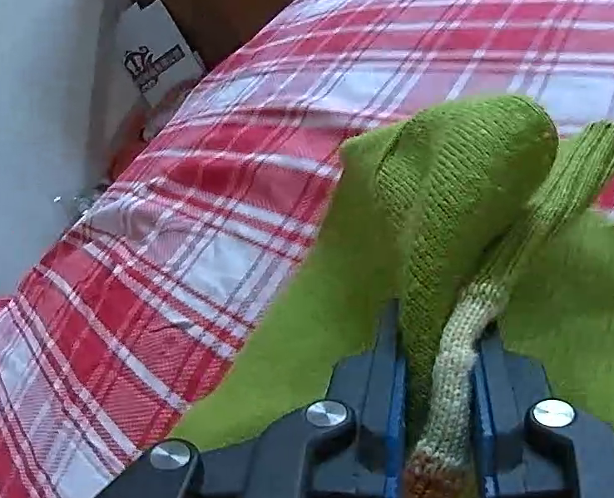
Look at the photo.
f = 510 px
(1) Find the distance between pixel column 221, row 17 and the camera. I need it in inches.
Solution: Around 56.9 inches.
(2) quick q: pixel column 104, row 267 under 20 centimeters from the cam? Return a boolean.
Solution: false
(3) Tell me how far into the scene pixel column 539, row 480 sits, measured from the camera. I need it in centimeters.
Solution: 6.5 centimeters, roughly.
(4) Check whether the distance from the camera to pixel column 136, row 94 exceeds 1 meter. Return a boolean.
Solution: true
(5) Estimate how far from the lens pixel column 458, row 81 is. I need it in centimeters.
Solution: Close to 29.8 centimeters.
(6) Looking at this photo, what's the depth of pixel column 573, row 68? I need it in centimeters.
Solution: The camera is 25.5 centimeters from pixel column 573, row 68.
